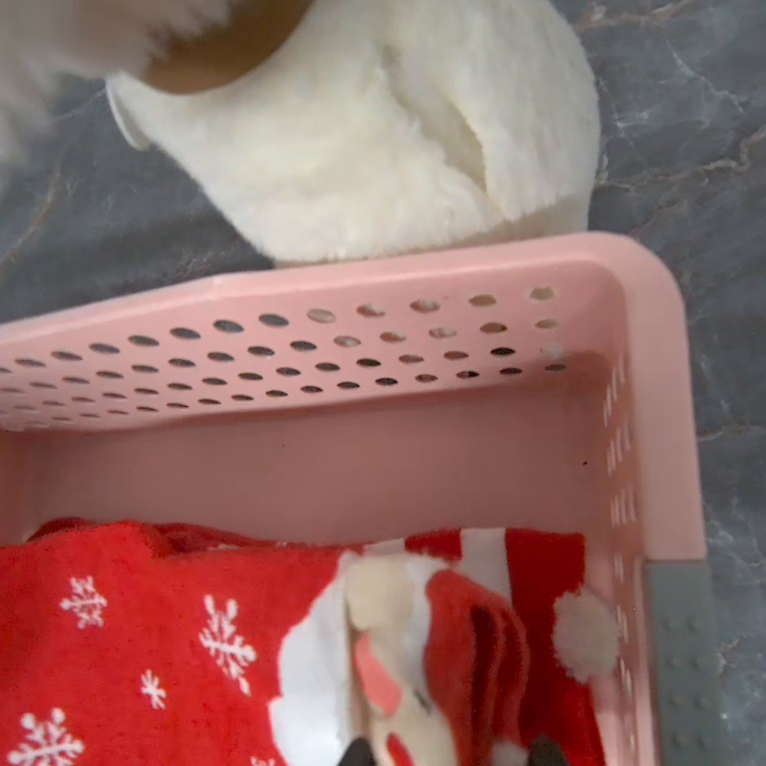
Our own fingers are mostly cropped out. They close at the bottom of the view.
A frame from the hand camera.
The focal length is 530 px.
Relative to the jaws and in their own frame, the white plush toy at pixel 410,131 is 1.1 cm left, 9.6 cm up and 6.5 cm forward.
